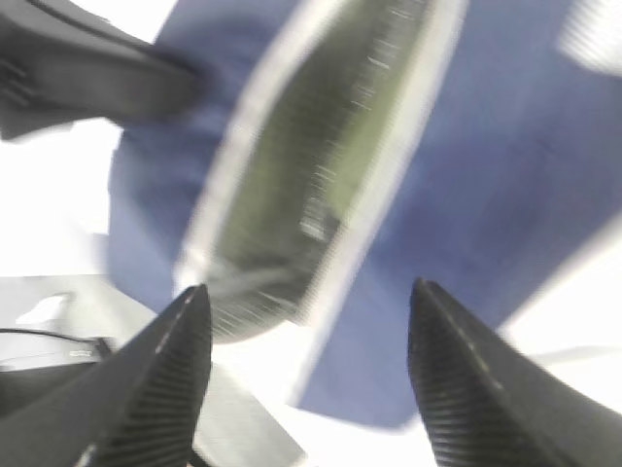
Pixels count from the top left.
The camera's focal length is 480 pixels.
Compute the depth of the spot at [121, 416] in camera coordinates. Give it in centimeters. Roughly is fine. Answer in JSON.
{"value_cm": 7}

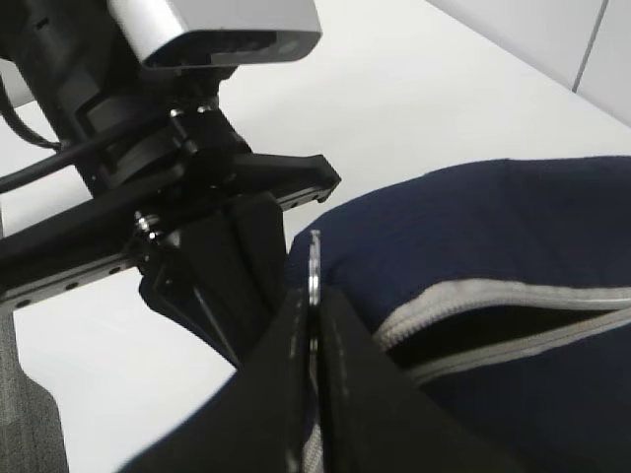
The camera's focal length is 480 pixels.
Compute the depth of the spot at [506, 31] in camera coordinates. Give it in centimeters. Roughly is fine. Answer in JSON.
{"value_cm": 63}

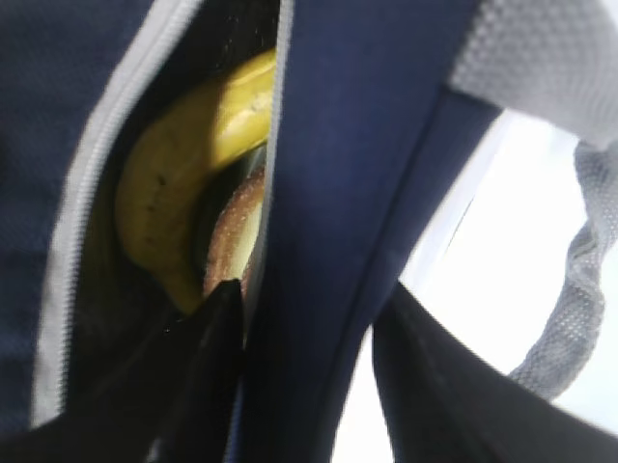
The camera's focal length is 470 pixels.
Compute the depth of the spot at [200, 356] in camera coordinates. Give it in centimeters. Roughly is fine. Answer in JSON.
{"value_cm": 8}

